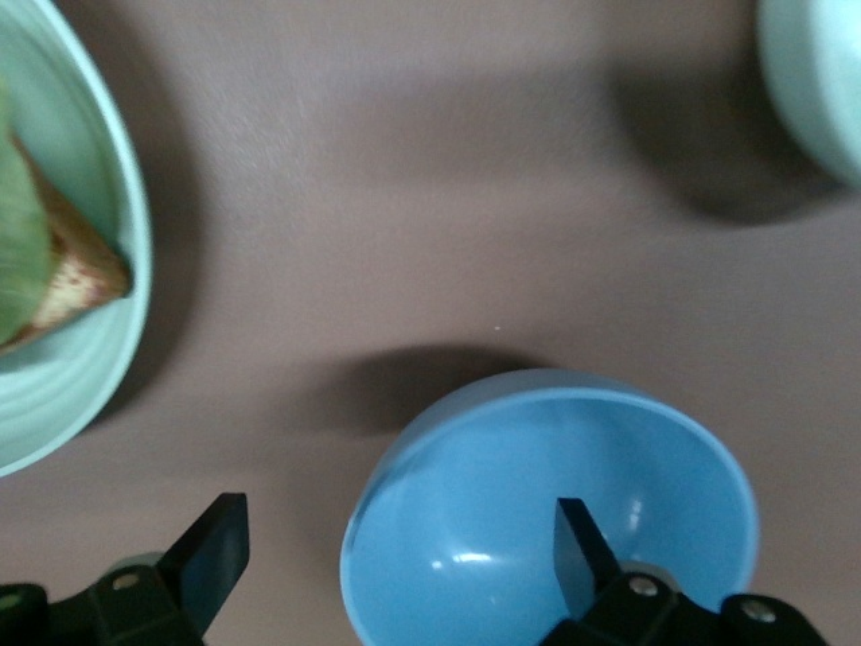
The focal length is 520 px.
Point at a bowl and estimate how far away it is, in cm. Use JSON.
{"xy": [565, 456], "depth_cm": 21.3}
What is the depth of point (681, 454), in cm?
18.1
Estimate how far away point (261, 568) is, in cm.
23.4
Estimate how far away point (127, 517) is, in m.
0.222
